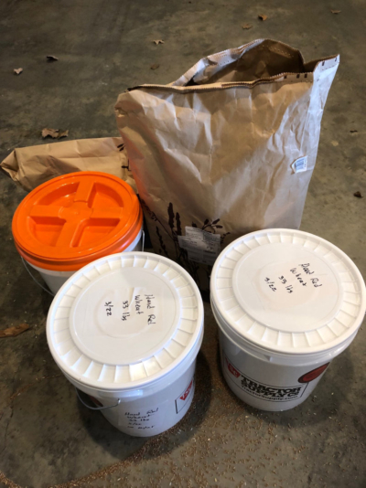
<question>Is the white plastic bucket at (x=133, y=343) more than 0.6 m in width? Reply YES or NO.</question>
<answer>NO.</answer>
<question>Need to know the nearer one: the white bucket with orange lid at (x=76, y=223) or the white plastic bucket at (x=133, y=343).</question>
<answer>From the camera's viewpoint, the closer of the white bucket with orange lid at (x=76, y=223) and the white plastic bucket at (x=133, y=343) is the white plastic bucket.</answer>
